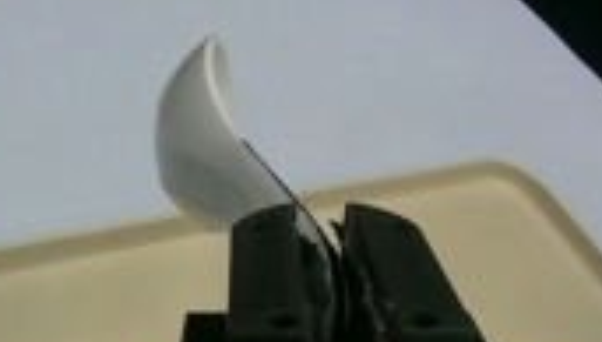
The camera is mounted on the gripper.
- Which is more close to camera, the glossy white ceramic soup spoon near x=205, y=149 or the point at x=5, y=248?
= glossy white ceramic soup spoon near x=205, y=149
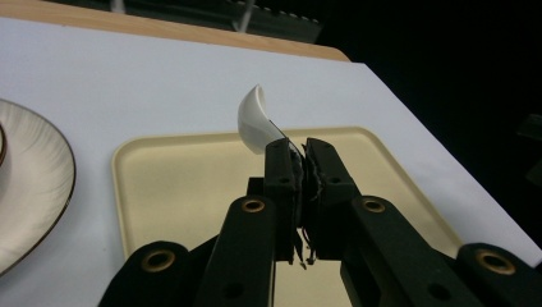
- Which is more close to camera, the point at x=335, y=42 or the point at x=51, y=62?
= point at x=51, y=62
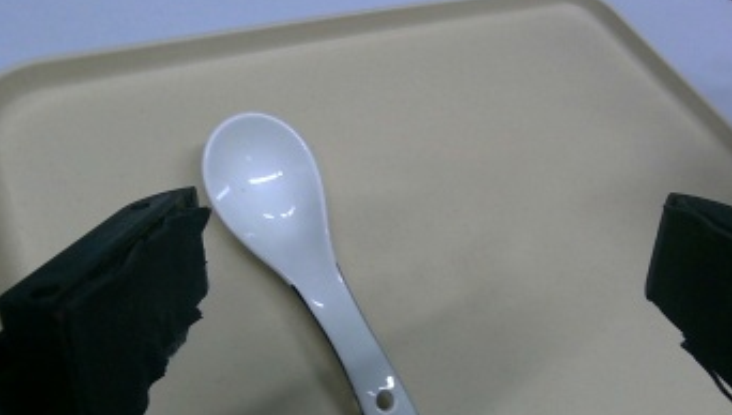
- Which is more close to camera, the point at x=253, y=396 or the spoon near x=272, y=193?
= point at x=253, y=396
